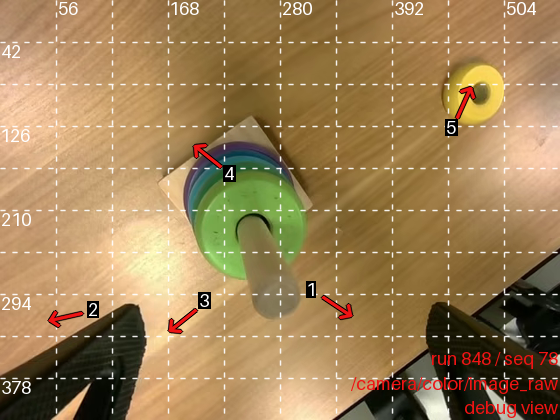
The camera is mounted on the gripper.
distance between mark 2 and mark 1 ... 0.252 meters.
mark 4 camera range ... 0.260 meters.
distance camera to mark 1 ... 0.320 meters.
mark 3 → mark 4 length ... 0.155 meters.
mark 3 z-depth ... 0.288 meters.
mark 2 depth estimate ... 0.267 meters.
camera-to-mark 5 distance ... 0.273 meters.
